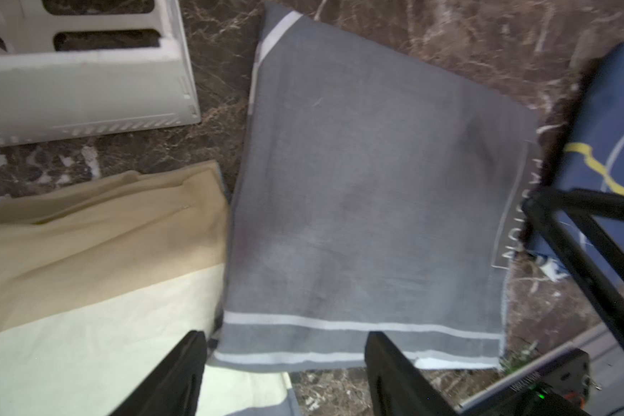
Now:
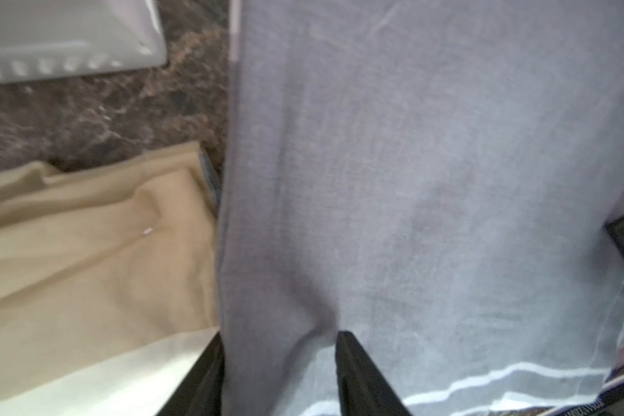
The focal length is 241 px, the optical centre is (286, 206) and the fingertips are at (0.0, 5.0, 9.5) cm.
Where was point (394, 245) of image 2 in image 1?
[333, 218]
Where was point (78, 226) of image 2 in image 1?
[152, 199]
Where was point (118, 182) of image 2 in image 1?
[174, 178]
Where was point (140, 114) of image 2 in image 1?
[185, 146]
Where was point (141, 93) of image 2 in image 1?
[186, 136]
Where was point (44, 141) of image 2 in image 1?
[134, 160]
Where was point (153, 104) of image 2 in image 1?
[191, 142]
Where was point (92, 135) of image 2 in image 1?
[159, 157]
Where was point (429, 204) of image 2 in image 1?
[352, 195]
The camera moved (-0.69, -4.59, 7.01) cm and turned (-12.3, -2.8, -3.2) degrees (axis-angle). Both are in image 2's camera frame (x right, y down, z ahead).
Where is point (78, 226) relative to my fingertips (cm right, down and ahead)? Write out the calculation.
Match in image 1: (152, 199)
Lens distortion: small
Without the rotation = (152, 199) rotated by (12.3, 2.8, 3.2) degrees = (165, 140)
Disparity in x = 165 − 78 = 87 px
Pixels from centre = 165 − 286 = -121 px
Depth = (focal length × move right − pixels from centre × move ahead) / disparity = (241 × (-0.69) − (-121) × 7.01) / 87 = (-166.29 − (-848.21)) / 87 = 681.92 / 87 = 7.8 cm
Right of the camera = (x − centre x) × depth / focal length = (78 − 286) × 7.8 / 241 = -6.7 cm
Down from the camera = (y − centre y) × depth / focal length = (226 − 206) × 7.8 / 241 = 0.6 cm
Offset = (right, down, depth) − fingertips = (-6.7, 0.6, 7.8) − (0.0, 5.0, 9.5) = (-6.7, -4.4, -1.7) cm
Would closing now pinch that exact spot? no
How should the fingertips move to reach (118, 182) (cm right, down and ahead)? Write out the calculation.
Match in image 1: (174, 178)
Lens distortion: small
Without the rotation = (174, 178) rotated by (12.3, 2.8, 3.2) degrees = (186, 118)
Disparity in x = 186 − 118 = 68 px
Pixels from centre = 186 − 286 = -100 px
Depth = (focal length × move right − pixels from centre × move ahead) / disparity = (241 × (-0.69) − (-100) × 7.01) / 68 = (-166.29 − (-701)) / 68 = 534.71 / 68 = 7.9 cm
Right of the camera = (x − centre x) × depth / focal length = (118 − 286) × 7.9 / 241 = -5.5 cm
Down from the camera = (y − centre y) × depth / focal length = (182 − 206) × 7.9 / 241 = -0.8 cm
Offset = (right, down, depth) − fingertips = (-5.5, -0.8, 7.9) − (0.0, 5.0, 9.5) = (-5.5, -5.8, -1.6) cm
Would closing now pinch that exact spot? no
